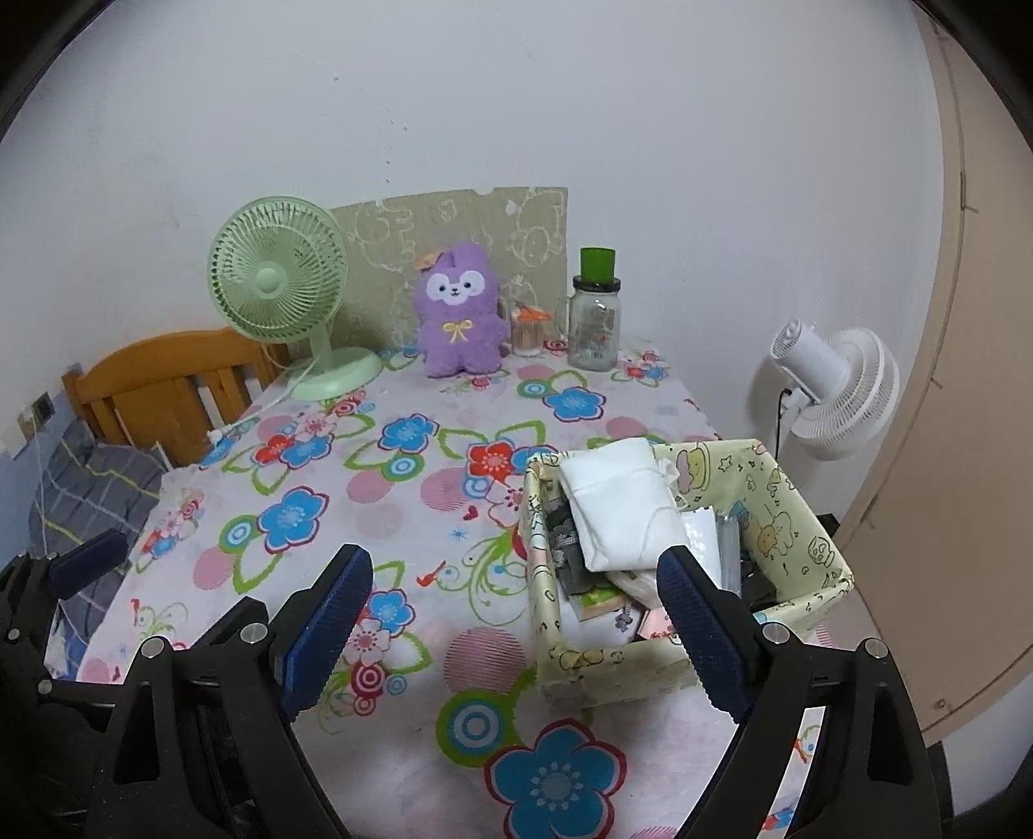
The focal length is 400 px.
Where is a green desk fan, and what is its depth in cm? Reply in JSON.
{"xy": [277, 263], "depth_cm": 40.8}
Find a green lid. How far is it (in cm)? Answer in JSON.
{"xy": [597, 260], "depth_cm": 51.6}
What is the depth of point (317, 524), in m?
0.360
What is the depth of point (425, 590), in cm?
30.0
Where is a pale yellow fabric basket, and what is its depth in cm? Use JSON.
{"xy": [729, 476], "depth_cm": 29.5}
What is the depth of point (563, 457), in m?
0.275
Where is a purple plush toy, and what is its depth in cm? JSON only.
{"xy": [457, 292], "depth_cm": 57.5}
